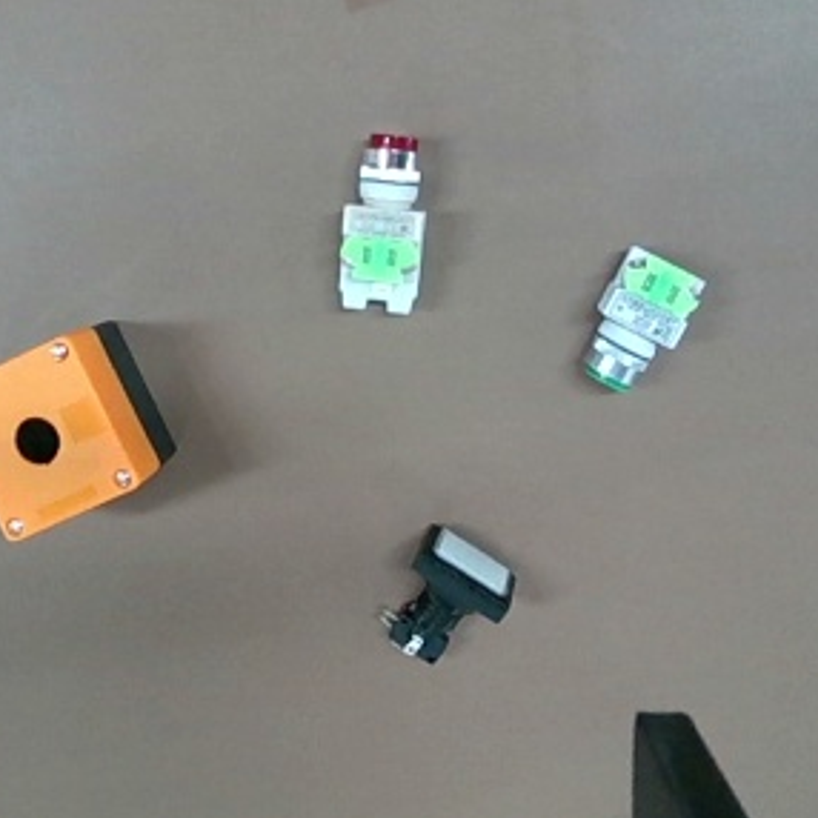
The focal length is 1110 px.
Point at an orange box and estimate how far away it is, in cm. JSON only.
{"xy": [61, 427], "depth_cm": 50.5}
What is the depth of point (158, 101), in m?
0.542
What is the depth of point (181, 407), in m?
0.562
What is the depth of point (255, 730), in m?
0.583
